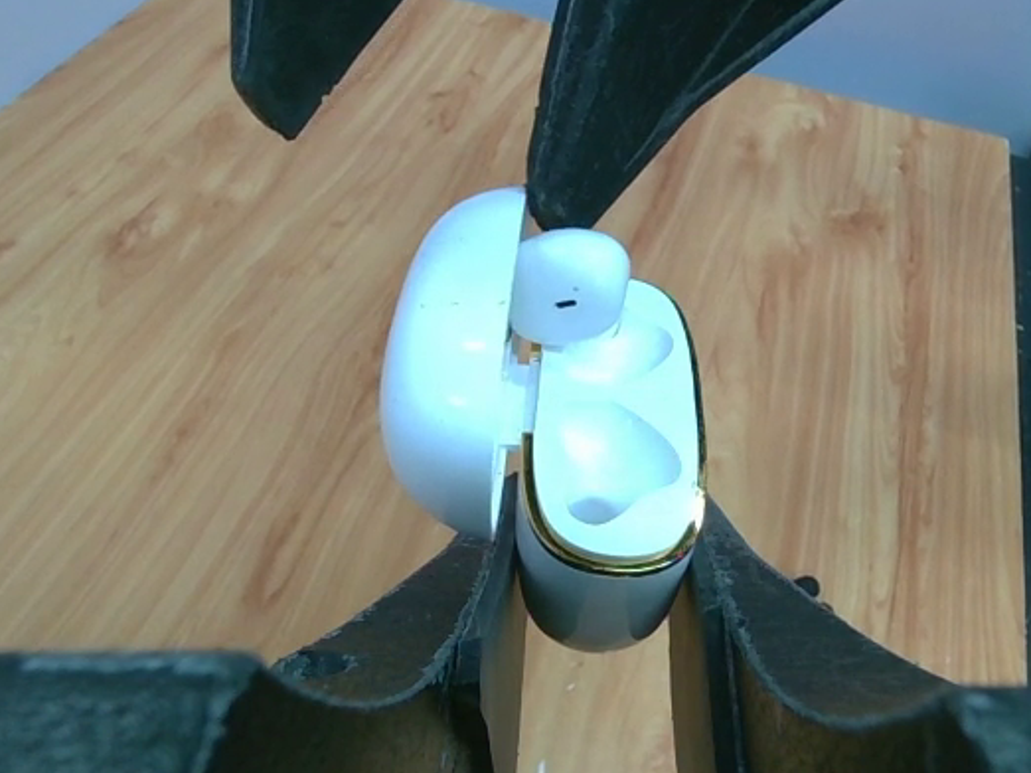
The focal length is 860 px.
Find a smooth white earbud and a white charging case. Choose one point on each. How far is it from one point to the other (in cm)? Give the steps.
Smooth white earbud: at (569, 259), depth ≈ 10.7 cm
White charging case: at (593, 408), depth ≈ 10.7 cm
Gap across the image ≈ 1.9 cm
Depth gap = 10.7 − 10.7 = 0.0 cm
Total distance = √(gap across the image² + depth gap²) = √(1.9² + 0.0²) = 1.9 cm
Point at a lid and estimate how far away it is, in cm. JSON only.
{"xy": [453, 378], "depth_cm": 9.2}
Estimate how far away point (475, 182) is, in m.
0.592
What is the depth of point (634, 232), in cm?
57.9
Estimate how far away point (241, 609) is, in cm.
38.9
